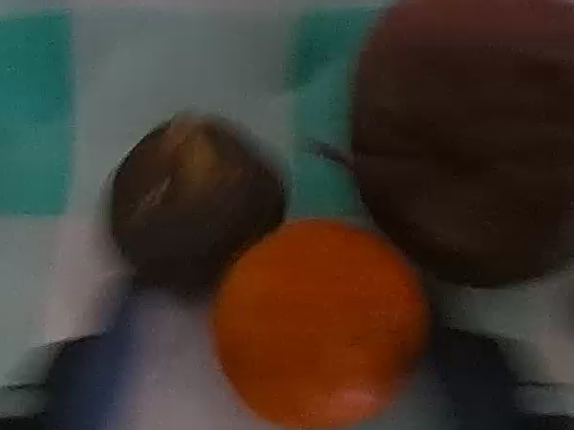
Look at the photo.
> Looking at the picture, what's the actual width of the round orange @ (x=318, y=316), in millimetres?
37 millimeters.
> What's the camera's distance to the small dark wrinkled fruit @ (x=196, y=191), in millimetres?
111 millimeters.
